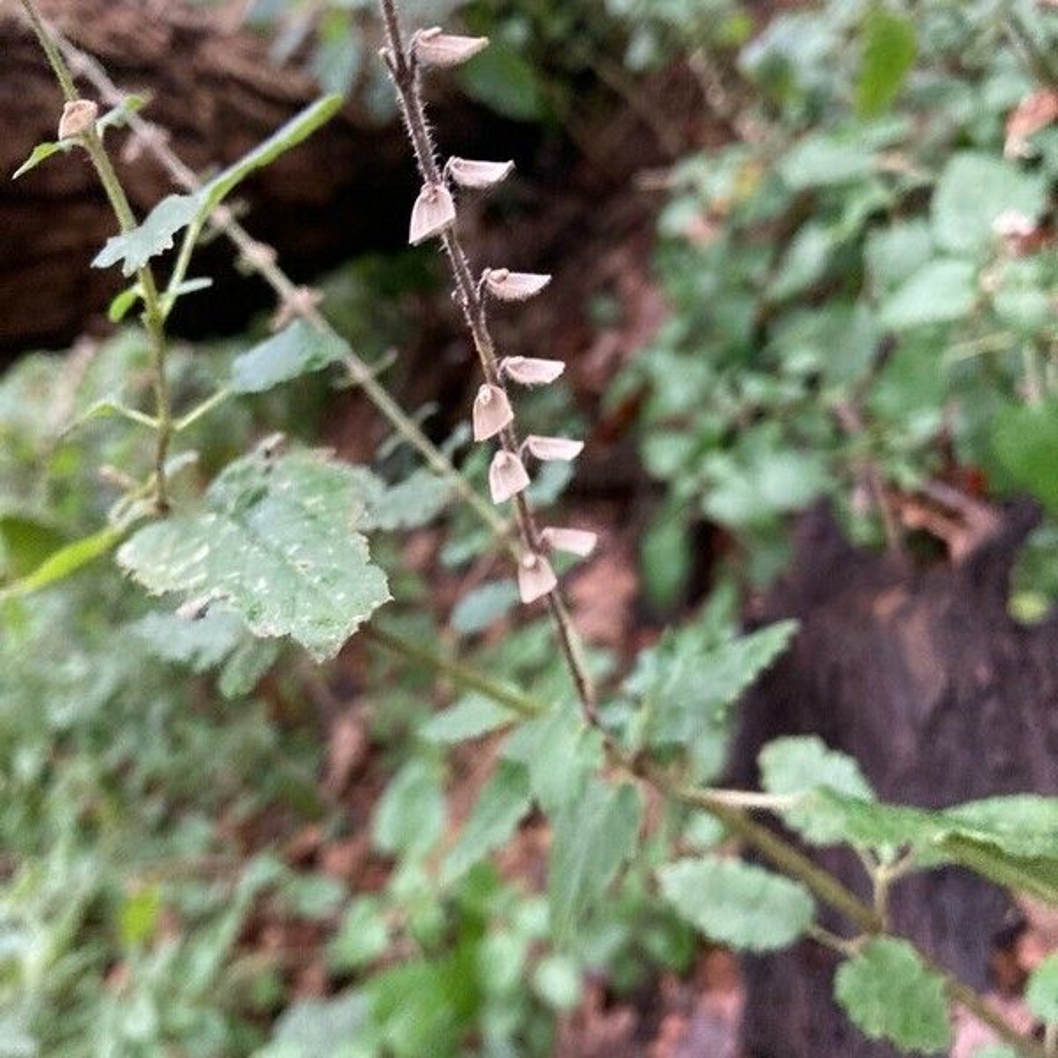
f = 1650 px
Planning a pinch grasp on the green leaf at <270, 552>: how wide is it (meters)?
0.027 meters
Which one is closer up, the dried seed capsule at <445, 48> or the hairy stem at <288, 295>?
the dried seed capsule
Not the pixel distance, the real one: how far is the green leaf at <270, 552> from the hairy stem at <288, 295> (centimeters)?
6.3 centimeters
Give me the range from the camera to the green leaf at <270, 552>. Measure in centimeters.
18.3 centimeters
